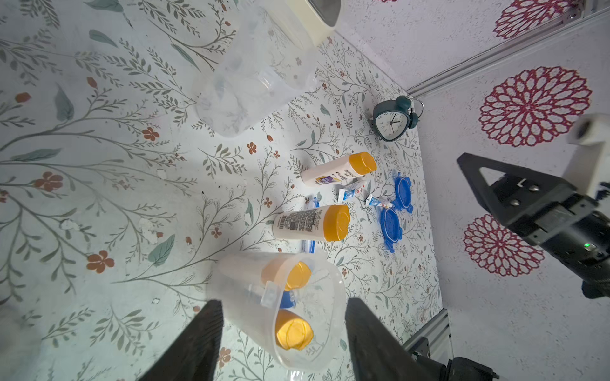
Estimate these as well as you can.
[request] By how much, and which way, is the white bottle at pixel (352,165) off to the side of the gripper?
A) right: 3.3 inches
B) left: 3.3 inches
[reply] A
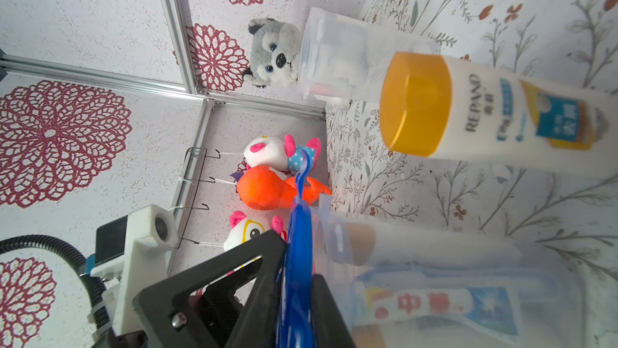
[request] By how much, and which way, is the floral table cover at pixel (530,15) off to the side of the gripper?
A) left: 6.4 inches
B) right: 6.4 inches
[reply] B
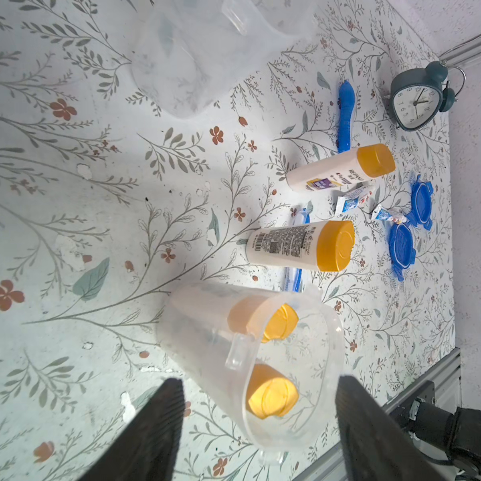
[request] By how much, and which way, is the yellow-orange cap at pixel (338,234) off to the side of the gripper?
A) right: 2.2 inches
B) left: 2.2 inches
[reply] A
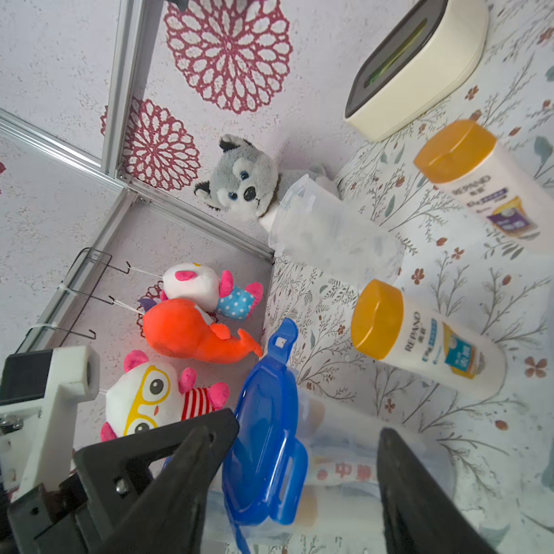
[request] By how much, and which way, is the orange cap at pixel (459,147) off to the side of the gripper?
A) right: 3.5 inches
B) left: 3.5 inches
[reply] A
